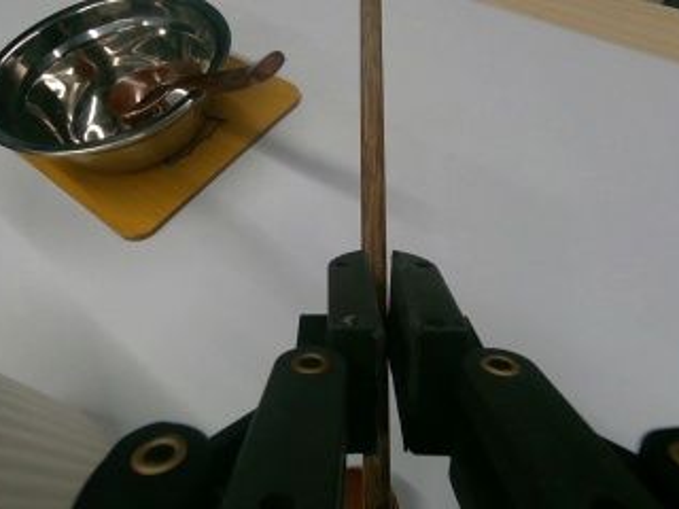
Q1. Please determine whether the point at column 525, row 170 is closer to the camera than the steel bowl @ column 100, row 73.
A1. Yes

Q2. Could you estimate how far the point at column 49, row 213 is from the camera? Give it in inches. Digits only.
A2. 10.2

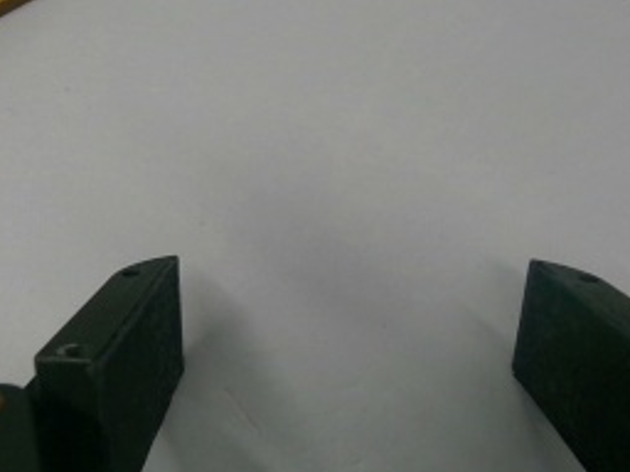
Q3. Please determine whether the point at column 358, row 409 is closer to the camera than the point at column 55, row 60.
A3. Yes

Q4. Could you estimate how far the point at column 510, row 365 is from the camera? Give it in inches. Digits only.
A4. 4.2

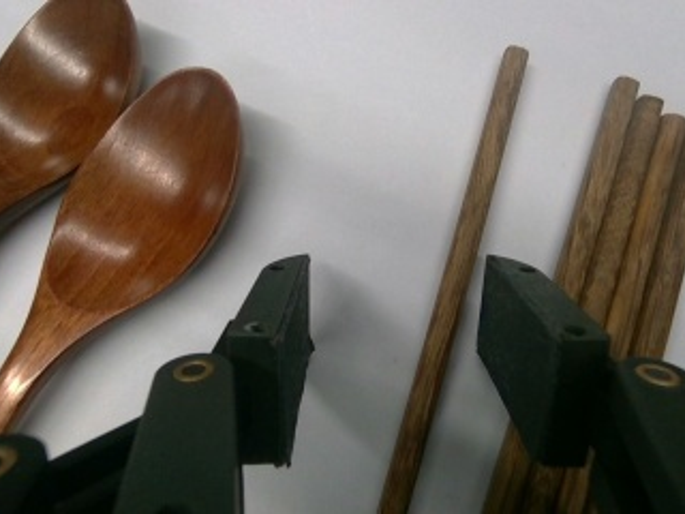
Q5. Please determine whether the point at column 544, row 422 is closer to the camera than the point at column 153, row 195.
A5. Yes

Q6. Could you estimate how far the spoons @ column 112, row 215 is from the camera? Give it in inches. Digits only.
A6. 4.5

